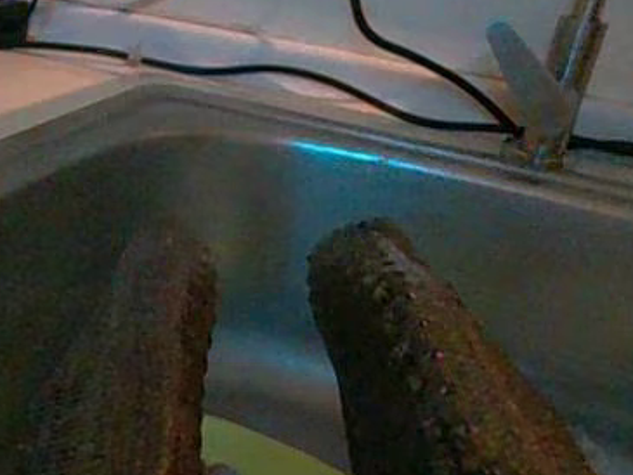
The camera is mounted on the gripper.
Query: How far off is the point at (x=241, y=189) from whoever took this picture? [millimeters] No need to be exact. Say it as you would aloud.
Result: Four hundred twenty-eight millimetres
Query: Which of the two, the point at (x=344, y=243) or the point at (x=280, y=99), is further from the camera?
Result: The point at (x=280, y=99)
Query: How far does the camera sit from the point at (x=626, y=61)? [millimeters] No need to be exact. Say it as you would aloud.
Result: Four hundred seventy-three millimetres
